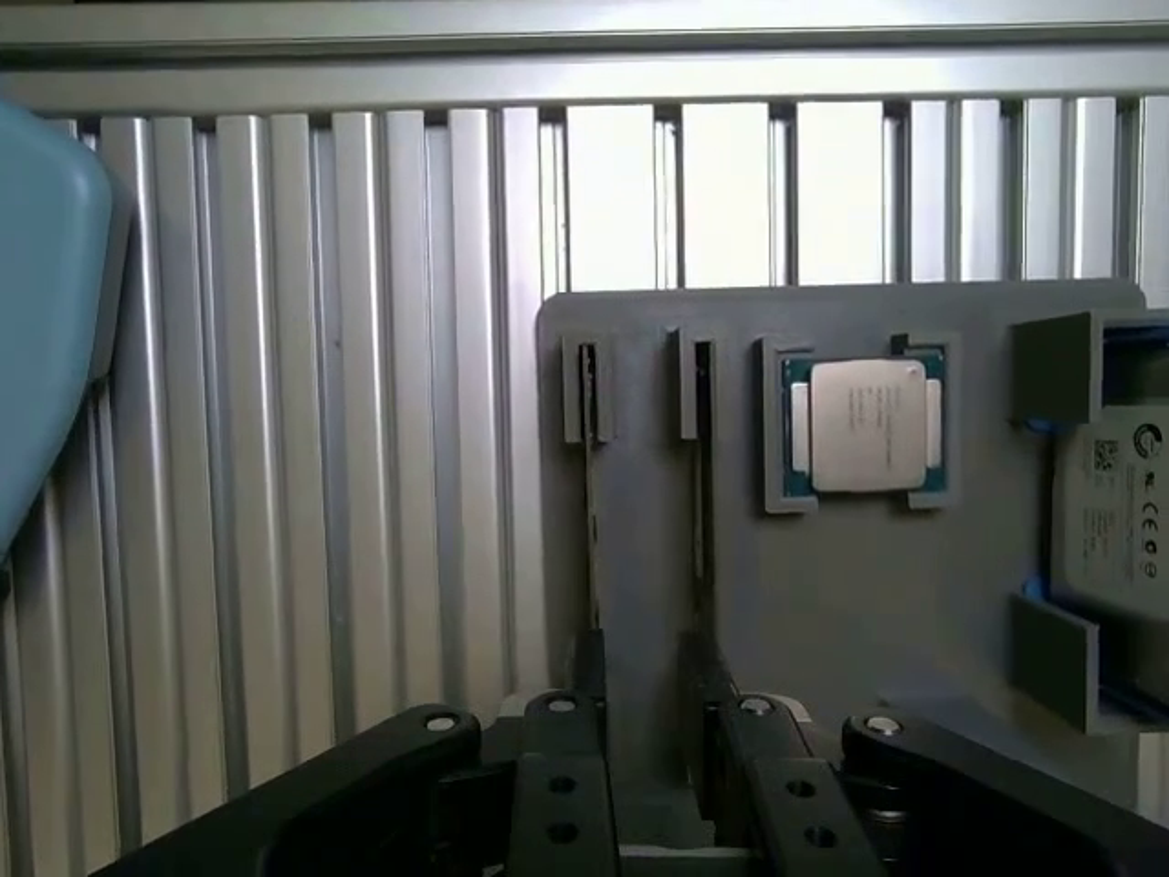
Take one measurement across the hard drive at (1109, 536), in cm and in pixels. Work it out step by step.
Actual size ≈ 6.0 cm
Opposite edges: (1109, 408), (1109, 607)
Size in the image = 607 − 408 = 199 px
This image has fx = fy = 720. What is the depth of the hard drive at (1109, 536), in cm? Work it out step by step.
Distance from the camera = focal length × actual size ÷ size in the image = 720 × 6.0 ÷ 199 = 21.7 cm
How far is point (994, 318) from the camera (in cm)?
24.4
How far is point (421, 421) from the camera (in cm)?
25.4
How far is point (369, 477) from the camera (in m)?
0.255
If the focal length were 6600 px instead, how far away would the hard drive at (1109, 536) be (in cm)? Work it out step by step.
Distance from the camera = focal length × actual size ÷ size in the image = 6600 × 6.0 ÷ 199 = 199.0 cm
